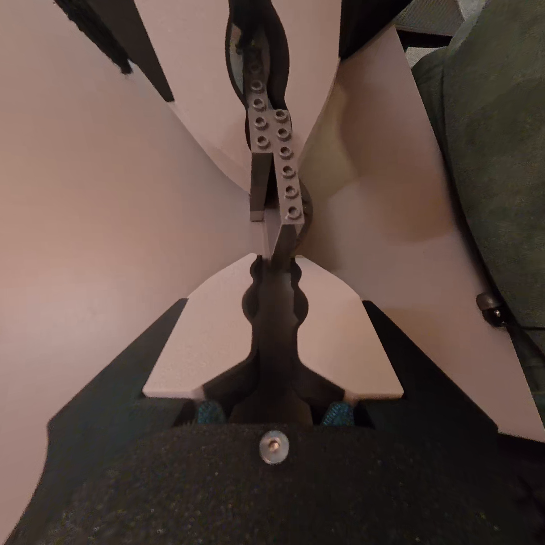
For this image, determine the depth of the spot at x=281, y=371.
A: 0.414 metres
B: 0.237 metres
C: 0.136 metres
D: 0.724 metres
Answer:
C: 0.136 metres
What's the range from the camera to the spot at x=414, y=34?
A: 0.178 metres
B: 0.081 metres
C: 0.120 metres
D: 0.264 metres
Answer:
D: 0.264 metres
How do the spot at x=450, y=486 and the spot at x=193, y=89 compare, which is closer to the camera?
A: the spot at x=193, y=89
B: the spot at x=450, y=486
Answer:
B: the spot at x=450, y=486
